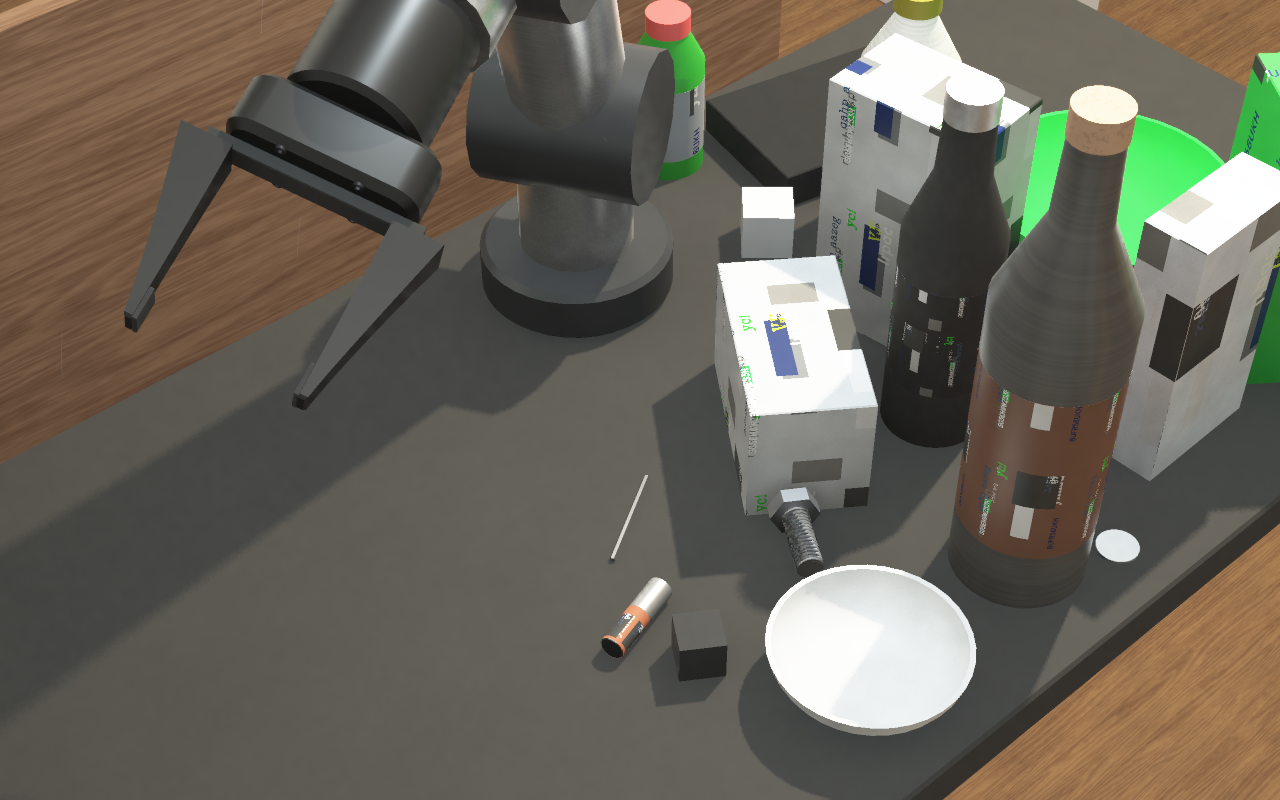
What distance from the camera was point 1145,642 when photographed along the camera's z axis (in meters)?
2.038

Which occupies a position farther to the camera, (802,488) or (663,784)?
(802,488)

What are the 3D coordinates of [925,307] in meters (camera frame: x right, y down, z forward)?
(0.157, -0.051, 1.073)

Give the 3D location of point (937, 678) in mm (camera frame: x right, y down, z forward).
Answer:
(154, 144, 1007)

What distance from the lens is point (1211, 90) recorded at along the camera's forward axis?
1.405 metres

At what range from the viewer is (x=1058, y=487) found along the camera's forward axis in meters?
0.988

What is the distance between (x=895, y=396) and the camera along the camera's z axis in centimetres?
113.1

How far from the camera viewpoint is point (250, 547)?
3.563ft

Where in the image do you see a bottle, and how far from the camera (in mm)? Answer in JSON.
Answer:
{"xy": [1052, 376], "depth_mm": 937}

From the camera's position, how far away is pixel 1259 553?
212.8cm

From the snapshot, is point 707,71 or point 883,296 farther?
point 707,71

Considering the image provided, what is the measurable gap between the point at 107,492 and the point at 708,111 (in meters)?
0.496

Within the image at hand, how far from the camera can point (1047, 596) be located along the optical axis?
1048 mm

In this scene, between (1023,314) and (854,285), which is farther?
(854,285)

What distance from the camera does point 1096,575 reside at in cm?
106.9

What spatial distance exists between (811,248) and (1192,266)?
0.315m

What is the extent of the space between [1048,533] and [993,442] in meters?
0.064

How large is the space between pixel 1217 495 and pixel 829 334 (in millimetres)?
242
